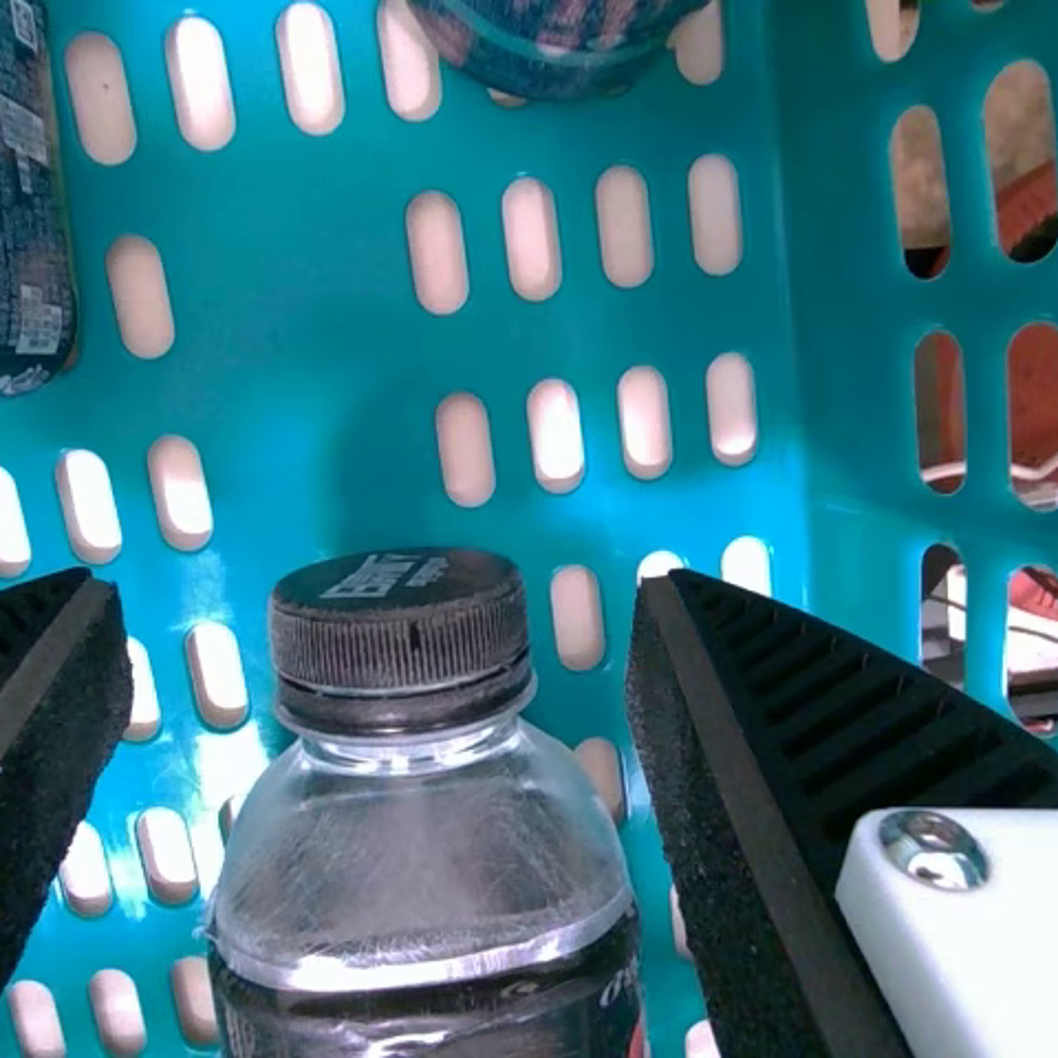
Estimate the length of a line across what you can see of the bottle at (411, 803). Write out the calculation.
Real span ~ 5.6 cm
Edges: (245, 803), (600, 803)
Span in the image = 600 - 245 = 355 px
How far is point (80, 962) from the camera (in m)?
0.184
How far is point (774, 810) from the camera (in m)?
0.076
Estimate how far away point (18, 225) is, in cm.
13.2
